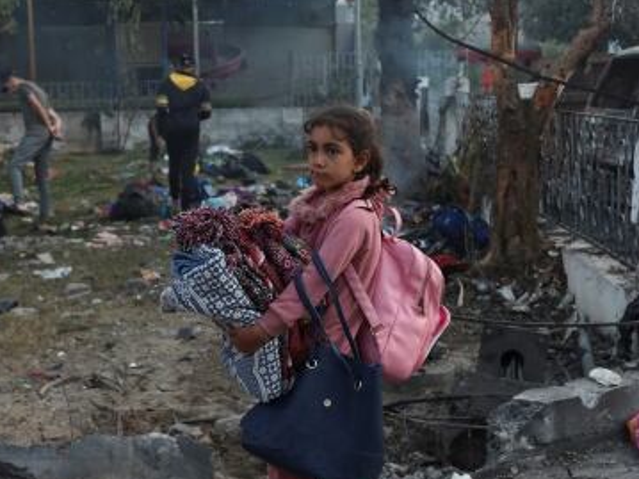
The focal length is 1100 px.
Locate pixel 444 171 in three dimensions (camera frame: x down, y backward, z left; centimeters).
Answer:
(-68, -1120, -126)

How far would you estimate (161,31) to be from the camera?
85.1ft

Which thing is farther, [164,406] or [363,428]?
[164,406]

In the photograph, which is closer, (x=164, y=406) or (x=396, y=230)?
(x=396, y=230)

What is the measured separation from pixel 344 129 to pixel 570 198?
5.07 meters

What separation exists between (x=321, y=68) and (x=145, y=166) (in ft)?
26.6

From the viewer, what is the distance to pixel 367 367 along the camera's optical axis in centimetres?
295

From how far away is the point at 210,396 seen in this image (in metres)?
5.44

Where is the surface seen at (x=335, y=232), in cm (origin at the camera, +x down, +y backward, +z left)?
(-2, -289, -4)

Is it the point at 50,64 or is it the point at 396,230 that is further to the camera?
the point at 50,64

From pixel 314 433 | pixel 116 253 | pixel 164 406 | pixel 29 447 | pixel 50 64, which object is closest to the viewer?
pixel 314 433

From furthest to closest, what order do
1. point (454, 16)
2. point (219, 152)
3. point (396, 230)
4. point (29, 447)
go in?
point (454, 16) > point (219, 152) > point (29, 447) > point (396, 230)

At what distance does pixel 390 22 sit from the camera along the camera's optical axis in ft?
36.4

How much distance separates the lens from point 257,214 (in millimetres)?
2935

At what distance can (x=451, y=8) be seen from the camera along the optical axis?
3923 cm

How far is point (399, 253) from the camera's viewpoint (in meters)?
3.10

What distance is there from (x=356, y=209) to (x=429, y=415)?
2.47 metres

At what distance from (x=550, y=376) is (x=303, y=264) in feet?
11.0

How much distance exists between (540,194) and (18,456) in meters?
4.86

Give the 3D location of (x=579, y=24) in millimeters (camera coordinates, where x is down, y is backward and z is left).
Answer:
(-5302, -27382, -6403)

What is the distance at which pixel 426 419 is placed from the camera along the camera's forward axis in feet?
16.1

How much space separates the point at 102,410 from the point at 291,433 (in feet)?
8.28

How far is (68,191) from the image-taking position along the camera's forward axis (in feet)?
46.9
